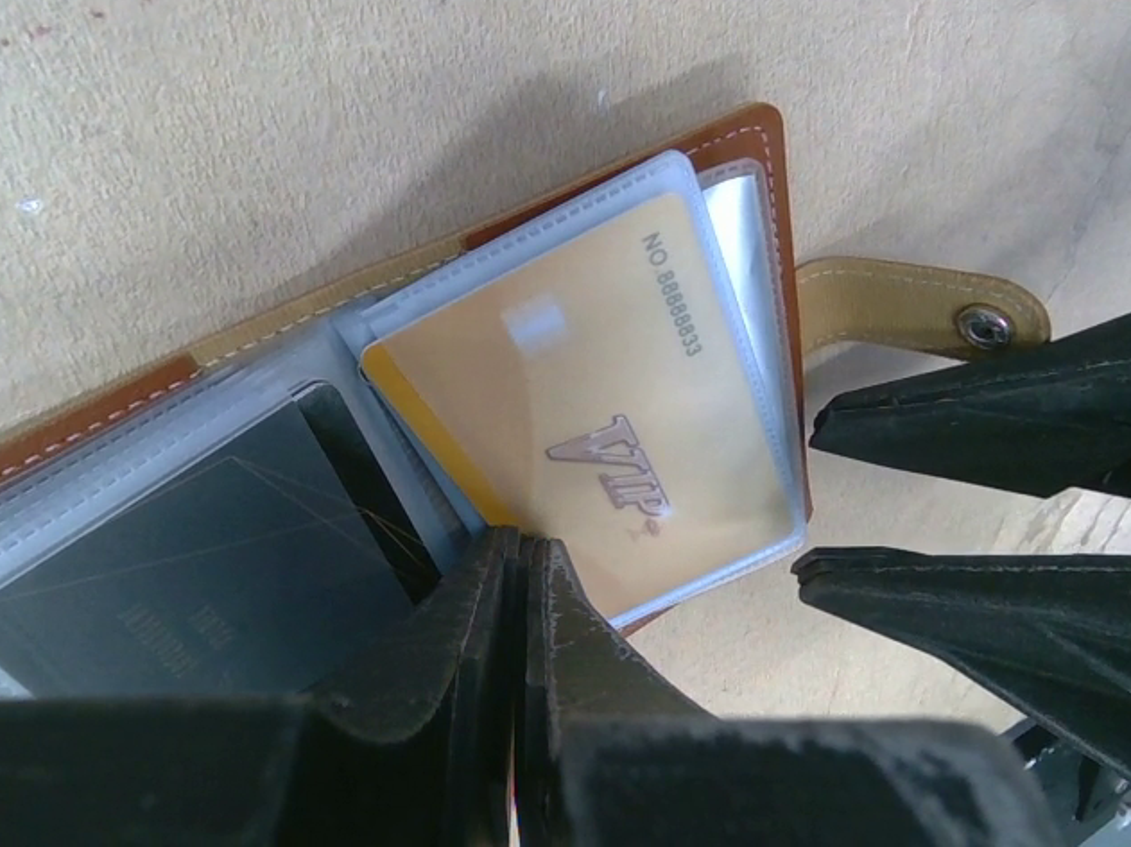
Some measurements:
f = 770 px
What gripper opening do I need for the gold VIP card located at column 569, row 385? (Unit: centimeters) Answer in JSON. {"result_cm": 5.3}
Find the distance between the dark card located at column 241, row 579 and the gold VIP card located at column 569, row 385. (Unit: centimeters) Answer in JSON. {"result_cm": 5.8}
